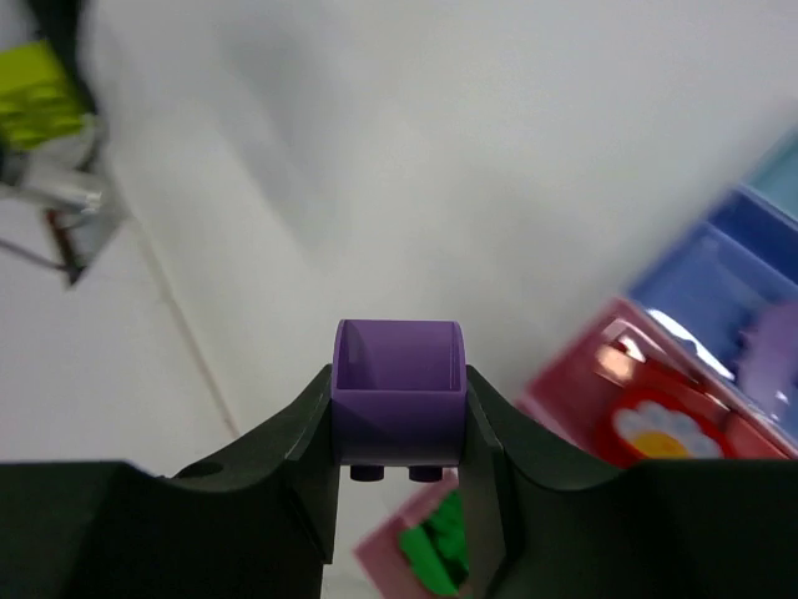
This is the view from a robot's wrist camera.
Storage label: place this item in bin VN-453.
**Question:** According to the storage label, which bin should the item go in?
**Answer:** The item should go in bin VN-453.

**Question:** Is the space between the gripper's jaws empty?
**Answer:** No, it isn't.

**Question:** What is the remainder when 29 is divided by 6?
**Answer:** The remainder is 5.

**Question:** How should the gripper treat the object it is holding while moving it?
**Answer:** Keep a firm, steady grip on its sides and move it smoothly so it doesn't slip.

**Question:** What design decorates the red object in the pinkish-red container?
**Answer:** A white flower with a yellow center

